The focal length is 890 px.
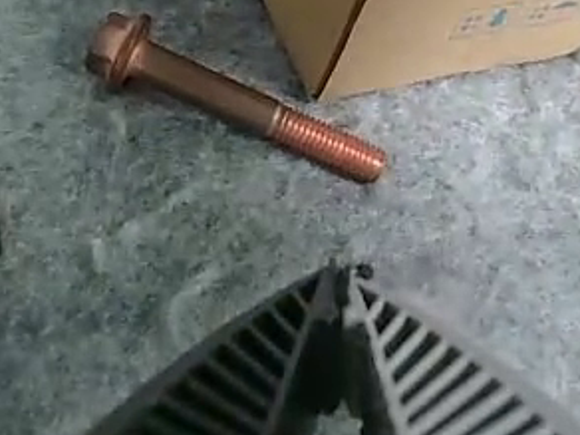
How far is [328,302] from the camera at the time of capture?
0.419 feet

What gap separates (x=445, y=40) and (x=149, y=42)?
7.3 centimetres

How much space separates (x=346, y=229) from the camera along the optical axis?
0.215 metres

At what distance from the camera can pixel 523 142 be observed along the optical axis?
0.240m

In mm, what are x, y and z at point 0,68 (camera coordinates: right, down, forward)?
(-66, -35, 215)

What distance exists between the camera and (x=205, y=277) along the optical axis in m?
0.201

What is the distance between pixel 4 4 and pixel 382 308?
14.6 cm

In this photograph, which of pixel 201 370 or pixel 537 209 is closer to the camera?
pixel 201 370

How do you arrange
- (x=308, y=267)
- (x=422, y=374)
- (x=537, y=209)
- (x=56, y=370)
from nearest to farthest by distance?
(x=422, y=374)
(x=56, y=370)
(x=308, y=267)
(x=537, y=209)

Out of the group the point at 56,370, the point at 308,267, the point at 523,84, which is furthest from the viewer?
the point at 523,84

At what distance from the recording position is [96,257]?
198 millimetres

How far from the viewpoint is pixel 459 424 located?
0.314 feet

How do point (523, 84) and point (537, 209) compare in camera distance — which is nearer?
point (537, 209)

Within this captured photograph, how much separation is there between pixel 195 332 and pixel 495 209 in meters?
0.084

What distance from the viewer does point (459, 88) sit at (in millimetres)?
245

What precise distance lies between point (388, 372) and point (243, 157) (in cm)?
11.8

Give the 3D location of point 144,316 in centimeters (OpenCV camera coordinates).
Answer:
(-3.0, 2.0, 19.4)

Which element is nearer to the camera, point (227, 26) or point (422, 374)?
point (422, 374)

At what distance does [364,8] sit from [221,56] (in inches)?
1.97

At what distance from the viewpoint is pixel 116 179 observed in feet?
0.683

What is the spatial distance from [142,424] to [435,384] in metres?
0.033

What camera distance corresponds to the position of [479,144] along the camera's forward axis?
0.776 ft

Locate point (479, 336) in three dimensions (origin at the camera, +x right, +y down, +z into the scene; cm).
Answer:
(4.4, 2.8, 20.9)
